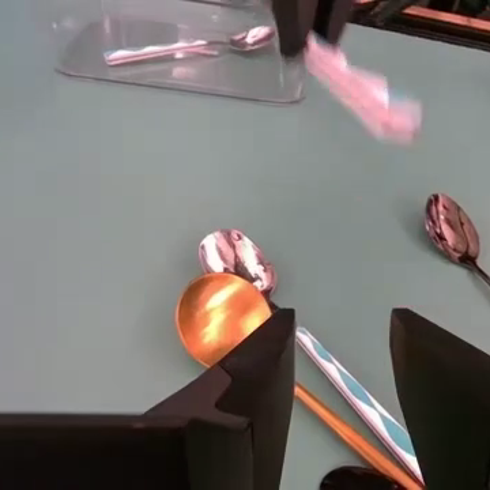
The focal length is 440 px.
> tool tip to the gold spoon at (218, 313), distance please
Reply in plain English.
Around 0.114 m, I'd say.
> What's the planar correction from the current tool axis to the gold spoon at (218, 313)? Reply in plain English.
It's 0.050 m to the left and 0.046 m down in the gripper's frame.
